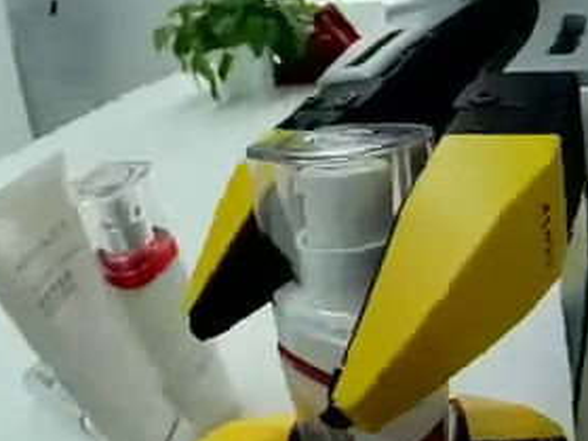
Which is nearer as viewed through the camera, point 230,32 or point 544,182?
point 544,182

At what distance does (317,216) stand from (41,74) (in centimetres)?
373.4

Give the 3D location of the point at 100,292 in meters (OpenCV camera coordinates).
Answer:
(-0.088, 0.033, 0.187)

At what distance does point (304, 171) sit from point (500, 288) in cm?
3.5

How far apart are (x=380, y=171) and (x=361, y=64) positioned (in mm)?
60

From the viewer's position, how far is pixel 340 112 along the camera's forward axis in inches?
3.93

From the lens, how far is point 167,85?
4.515ft

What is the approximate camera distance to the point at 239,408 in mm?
274

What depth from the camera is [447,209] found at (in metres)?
0.059

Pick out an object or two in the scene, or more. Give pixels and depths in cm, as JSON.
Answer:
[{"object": "potted plant", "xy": [230, 20], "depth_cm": 86.9}, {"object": "red-collared bottle", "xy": [148, 304], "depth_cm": 20.5}, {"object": "white tube", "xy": [64, 304], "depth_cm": 16.6}]

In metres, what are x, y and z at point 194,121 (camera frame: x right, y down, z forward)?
(-0.211, -0.204, 0.904)

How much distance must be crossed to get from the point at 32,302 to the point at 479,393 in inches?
9.72

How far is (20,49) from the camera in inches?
115.97

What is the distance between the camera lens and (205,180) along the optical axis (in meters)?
0.612

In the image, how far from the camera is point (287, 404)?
0.271 meters

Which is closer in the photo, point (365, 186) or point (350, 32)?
point (365, 186)

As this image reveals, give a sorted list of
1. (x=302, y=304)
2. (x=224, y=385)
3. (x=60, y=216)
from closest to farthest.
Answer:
(x=302, y=304) < (x=60, y=216) < (x=224, y=385)

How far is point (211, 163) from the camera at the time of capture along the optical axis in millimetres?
672
